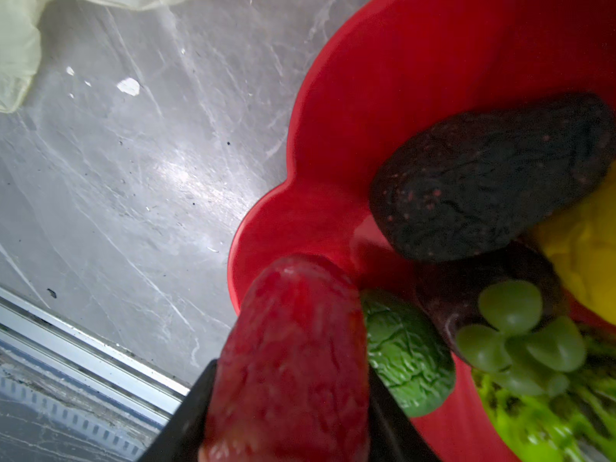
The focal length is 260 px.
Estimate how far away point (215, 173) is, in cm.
15.8
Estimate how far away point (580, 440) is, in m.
0.103
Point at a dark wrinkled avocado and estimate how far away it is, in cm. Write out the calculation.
Pixel: (490, 170)
Edge pixels: (479, 113), (513, 238)
Size in pixels = sqrt((513 - 479)^2 + (238 - 113)^2) = 130 px
Physical size ≈ 4.8 cm
Depth = focal length * physical size / size in pixels = 260 * 4.8 / 130 = 9.6 cm
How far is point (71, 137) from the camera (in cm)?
16.3
